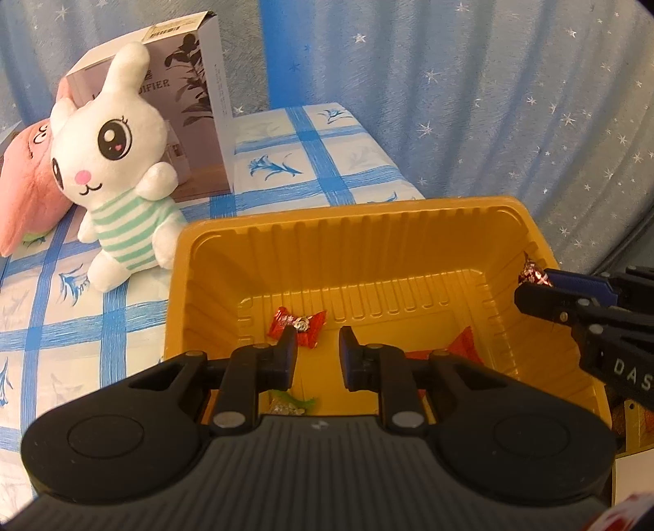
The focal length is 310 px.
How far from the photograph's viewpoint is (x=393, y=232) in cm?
21.9

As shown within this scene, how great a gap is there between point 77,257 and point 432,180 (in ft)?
2.055

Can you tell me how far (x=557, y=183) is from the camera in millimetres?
605

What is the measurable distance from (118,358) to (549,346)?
34.5 centimetres

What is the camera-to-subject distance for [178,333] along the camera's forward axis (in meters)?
0.156

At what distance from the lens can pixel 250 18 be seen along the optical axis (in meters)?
0.330

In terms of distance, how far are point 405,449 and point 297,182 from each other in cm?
31.1

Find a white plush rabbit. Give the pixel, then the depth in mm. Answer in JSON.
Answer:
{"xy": [119, 172], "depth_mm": 183}

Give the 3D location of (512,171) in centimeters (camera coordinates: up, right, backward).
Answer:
(20.4, 45.2, -59.2)

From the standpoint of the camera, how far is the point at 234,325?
221 mm

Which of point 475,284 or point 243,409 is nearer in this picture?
point 243,409

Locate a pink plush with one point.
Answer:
(24, 196)

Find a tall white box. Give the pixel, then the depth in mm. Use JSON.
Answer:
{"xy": [191, 102], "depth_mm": 228}

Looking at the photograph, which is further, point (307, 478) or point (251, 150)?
point (251, 150)

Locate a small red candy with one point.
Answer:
(298, 324)

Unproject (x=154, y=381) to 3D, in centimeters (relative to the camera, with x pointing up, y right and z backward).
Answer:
(-3.6, -4.9, -7.6)

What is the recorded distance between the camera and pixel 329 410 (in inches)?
7.58

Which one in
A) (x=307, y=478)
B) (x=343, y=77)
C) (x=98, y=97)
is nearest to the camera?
(x=307, y=478)

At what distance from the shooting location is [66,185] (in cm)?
18.0

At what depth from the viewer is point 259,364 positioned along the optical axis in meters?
0.093

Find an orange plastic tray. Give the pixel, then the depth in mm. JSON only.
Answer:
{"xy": [379, 228], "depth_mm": 215}

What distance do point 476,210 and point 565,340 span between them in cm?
12.4
